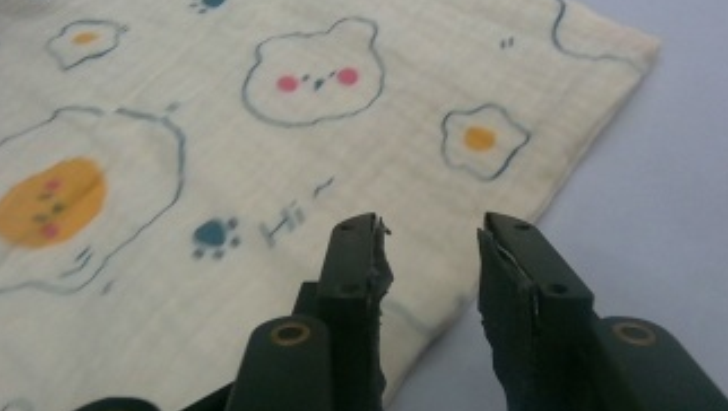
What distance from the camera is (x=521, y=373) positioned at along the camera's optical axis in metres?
0.076

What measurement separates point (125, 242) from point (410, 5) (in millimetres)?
137

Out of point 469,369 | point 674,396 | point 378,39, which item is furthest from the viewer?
point 378,39

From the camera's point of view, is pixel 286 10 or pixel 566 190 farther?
pixel 286 10

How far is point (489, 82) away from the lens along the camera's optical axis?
17.1 cm

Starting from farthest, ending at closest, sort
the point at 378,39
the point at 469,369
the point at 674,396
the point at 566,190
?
the point at 378,39 → the point at 566,190 → the point at 469,369 → the point at 674,396

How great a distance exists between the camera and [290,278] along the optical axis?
0.144 metres

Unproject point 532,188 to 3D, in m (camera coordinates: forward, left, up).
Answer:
(0.147, -0.051, 0.005)

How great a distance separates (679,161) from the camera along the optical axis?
0.473 ft

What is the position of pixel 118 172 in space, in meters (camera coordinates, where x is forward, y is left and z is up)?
(0.175, 0.085, 0.011)

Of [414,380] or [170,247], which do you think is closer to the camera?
[414,380]

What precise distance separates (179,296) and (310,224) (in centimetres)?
4.4

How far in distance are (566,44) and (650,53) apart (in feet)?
0.092

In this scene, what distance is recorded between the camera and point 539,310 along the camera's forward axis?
0.234 ft

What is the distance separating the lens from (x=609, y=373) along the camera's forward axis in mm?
61

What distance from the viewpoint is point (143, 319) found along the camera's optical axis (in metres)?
0.146

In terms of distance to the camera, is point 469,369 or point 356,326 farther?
point 469,369

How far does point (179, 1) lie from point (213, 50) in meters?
0.041

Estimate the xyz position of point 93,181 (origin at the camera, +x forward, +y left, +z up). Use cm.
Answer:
(17.3, 9.2, 0.8)

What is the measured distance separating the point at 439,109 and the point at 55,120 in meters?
0.145

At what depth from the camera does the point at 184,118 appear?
0.602 feet

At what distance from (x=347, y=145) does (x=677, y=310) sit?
10.8cm

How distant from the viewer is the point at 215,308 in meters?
0.144
